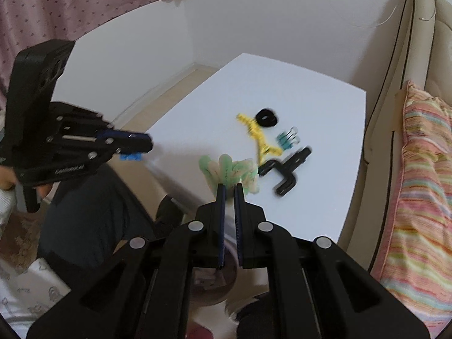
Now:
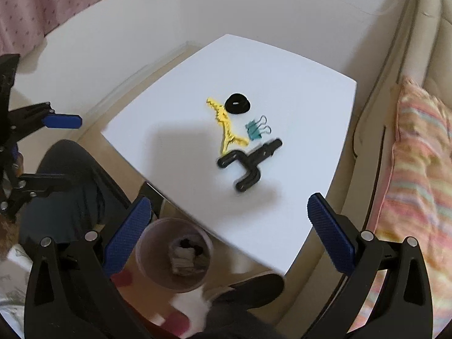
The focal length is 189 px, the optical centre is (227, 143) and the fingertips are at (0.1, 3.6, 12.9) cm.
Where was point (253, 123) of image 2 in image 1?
[283, 135]
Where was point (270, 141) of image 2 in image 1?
[300, 150]
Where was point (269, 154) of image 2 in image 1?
[301, 161]
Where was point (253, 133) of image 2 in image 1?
[284, 143]
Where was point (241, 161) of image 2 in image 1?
[278, 169]
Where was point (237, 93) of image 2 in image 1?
[265, 109]
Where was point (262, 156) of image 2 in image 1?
[295, 163]
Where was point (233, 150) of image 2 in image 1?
[269, 159]
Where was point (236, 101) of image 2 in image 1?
[265, 116]
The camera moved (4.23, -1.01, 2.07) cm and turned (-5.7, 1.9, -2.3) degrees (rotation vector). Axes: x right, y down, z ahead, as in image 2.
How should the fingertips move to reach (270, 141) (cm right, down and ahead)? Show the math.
Match in image 1: (300, 150)
Lens distortion: too large to triangulate
Depth ≈ 23.9 cm
Right of the camera = (x - centre x) × depth / focal length = (270 - 227) × 23.9 / 189 = 5.4 cm
Down from the camera = (y - centre y) × depth / focal length = (141 - 143) × 23.9 / 189 = -0.3 cm
Offset = (right, down, depth) - fingertips = (5.4, -0.3, 23.9) - (0.1, 3.6, 12.9) = (5.3, -3.9, 11.0) cm
Would closing now pinch that exact spot? no
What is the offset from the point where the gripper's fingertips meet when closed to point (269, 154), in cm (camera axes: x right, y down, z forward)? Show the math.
Match in image 1: (301, 161)
Lens distortion: too large to triangulate
Depth ≈ 23.0 cm
Right of the camera = (x - centre x) × depth / focal length = (269 - 227) × 23.0 / 189 = 5.1 cm
Down from the camera = (y - centre y) × depth / focal length = (154 - 143) × 23.0 / 189 = 1.3 cm
Offset = (right, down, depth) - fingertips = (5.1, 1.3, 23.0) - (0.1, 3.6, 12.9) = (5.0, -2.3, 10.1) cm
Would closing now pinch that exact spot? no
